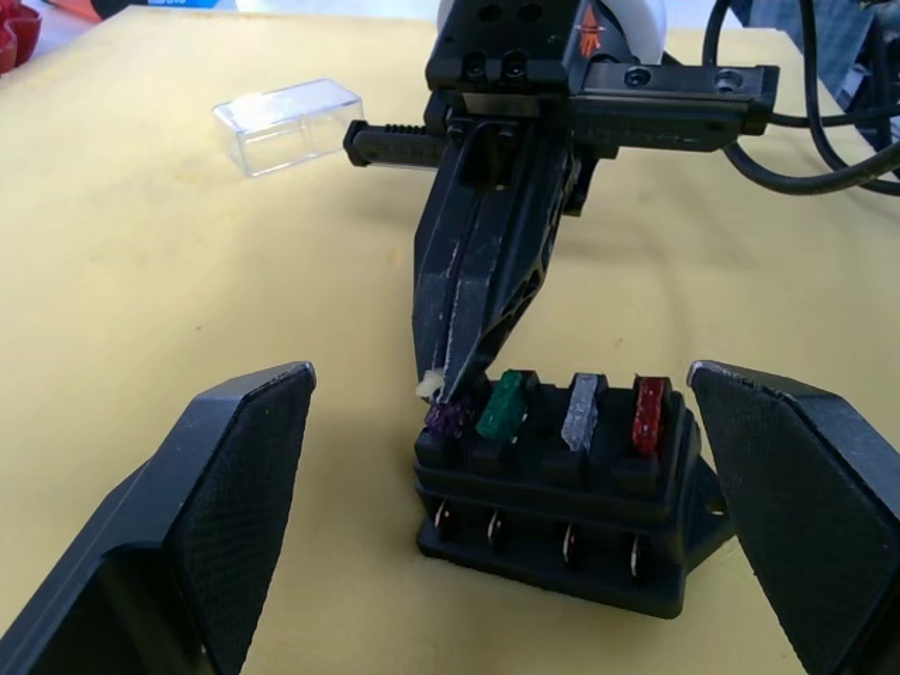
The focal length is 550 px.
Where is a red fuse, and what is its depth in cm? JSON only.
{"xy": [651, 387], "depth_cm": 12.2}
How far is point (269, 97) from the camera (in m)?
0.27
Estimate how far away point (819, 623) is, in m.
0.07
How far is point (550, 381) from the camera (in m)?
0.16
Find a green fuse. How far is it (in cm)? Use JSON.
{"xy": [504, 414], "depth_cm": 12.6}
